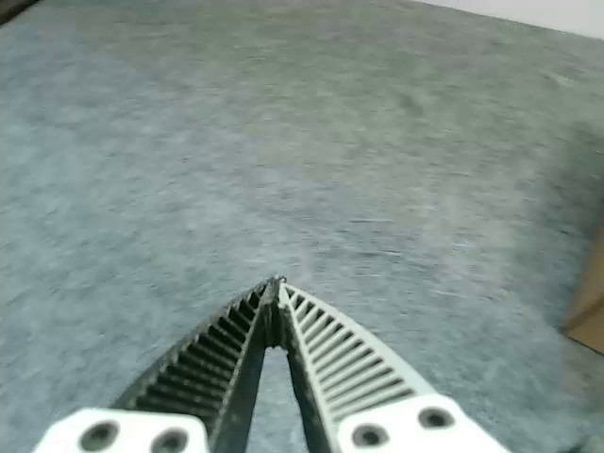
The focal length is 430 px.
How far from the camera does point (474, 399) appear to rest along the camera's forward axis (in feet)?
0.663

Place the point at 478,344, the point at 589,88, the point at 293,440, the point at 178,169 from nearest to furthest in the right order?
the point at 293,440 < the point at 478,344 < the point at 178,169 < the point at 589,88

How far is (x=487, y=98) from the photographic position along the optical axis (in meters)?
0.336

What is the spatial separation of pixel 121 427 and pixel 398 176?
9.69 inches

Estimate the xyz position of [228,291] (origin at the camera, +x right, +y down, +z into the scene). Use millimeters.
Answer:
(-41, 37, 240)

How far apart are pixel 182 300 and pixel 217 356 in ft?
0.494

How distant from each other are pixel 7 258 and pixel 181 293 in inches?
4.44

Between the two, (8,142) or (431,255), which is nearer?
(431,255)

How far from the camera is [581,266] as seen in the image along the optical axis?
244 mm

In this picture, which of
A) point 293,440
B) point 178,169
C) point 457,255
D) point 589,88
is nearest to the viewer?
point 293,440

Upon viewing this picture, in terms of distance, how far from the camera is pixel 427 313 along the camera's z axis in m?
0.229

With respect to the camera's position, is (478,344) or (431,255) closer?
(478,344)

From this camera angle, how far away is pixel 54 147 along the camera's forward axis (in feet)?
1.032

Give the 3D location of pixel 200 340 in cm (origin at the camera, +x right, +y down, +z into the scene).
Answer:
(-2.4, 2.7, 10.1)

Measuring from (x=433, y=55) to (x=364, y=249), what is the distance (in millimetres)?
215

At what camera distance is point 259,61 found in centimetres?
37.4

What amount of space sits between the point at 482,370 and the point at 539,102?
226 mm

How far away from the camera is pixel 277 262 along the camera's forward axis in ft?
0.823

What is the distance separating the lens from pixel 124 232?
267 mm

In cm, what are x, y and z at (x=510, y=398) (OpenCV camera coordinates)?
(9.8, 8.2, 20.2)

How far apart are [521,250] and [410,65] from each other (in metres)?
0.192

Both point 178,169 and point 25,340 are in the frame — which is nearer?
point 25,340

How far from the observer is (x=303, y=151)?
12.05 inches
